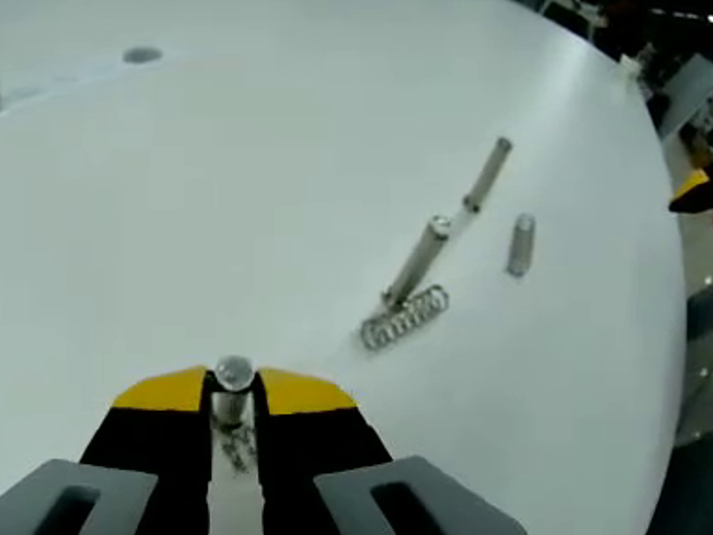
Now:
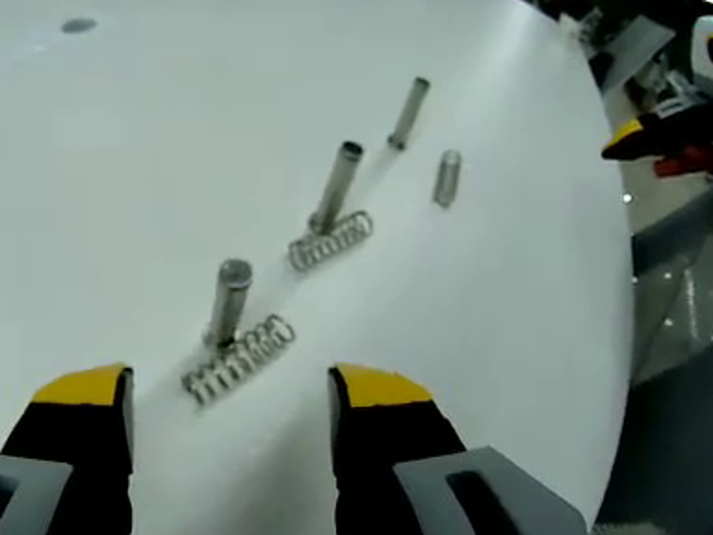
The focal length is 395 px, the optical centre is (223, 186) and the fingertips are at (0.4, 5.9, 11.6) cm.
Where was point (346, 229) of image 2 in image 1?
[420, 304]
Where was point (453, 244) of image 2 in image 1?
[523, 315]
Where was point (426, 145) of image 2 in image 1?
[499, 207]
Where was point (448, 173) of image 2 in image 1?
[522, 240]
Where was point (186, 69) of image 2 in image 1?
[254, 110]
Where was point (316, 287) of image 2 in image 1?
[384, 364]
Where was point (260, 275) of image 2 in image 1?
[329, 353]
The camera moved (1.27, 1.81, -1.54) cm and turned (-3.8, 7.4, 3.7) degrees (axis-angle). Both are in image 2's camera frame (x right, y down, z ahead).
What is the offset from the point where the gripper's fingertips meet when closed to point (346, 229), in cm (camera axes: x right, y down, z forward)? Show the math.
Match in image 1: (420, 304)
Lens distortion: too large to triangulate
Depth by eye: about 21.2 cm
Right of the camera: about 6.8 cm
Down from the camera: about 2.4 cm
Offset = (right, down, depth) - fingertips = (6.8, 2.4, 21.2) - (0.4, 5.9, 11.6) = (6.4, -3.5, 9.6) cm
Is that point where the fingertips would close? no
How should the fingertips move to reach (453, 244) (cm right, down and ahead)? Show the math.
Match in image 1: (523, 315)
Lens distortion: too large to triangulate
Depth by eye: about 21.8 cm
Right of the camera: about 14.6 cm
Down from the camera: about 3.7 cm
Offset = (right, down, depth) - fingertips = (14.6, 3.7, 21.8) - (0.4, 5.9, 11.6) = (14.2, -2.2, 10.2) cm
Is that point where the fingertips would close? no
